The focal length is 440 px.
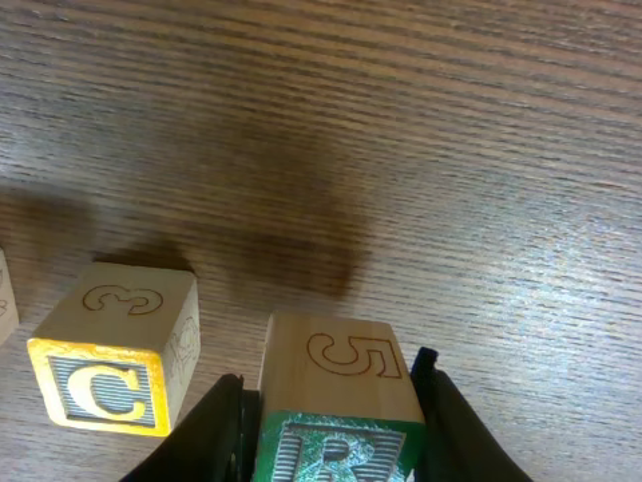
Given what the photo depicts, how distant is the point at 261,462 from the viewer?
0.08 metres

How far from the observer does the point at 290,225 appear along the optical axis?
110 millimetres

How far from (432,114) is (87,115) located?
77mm

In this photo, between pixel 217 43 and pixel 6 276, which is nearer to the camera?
pixel 217 43

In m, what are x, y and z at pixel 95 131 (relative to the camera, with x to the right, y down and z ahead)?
(-0.052, -0.025, 0.098)

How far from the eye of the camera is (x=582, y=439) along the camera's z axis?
5.91 inches

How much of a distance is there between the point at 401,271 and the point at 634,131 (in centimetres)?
6.0

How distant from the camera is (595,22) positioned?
0.282 ft

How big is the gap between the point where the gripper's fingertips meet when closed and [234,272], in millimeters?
40

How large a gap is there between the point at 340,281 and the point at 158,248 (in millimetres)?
49

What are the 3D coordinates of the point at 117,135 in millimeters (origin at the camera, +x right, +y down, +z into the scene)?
(-47, -24, 98)

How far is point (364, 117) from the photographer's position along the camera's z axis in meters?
0.10

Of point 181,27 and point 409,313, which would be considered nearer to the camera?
point 181,27

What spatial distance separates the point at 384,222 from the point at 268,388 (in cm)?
5.0

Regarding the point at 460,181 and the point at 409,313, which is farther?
the point at 409,313

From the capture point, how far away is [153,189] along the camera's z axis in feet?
0.34

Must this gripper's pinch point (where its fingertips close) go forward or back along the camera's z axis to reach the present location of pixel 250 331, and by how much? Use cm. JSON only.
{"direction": "forward", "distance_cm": 3.2}

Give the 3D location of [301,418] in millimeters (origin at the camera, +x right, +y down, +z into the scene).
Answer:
(-3, 31, 75)

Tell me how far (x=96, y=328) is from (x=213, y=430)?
4.6cm

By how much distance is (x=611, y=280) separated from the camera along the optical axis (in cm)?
11.7

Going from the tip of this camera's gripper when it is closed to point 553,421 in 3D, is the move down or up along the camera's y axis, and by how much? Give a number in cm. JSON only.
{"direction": "down", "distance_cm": 2.5}

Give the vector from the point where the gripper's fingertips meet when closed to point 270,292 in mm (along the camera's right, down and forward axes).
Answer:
(-11, -20, 25)

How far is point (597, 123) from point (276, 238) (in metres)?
0.08

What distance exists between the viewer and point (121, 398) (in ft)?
0.32

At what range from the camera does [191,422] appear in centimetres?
6.7
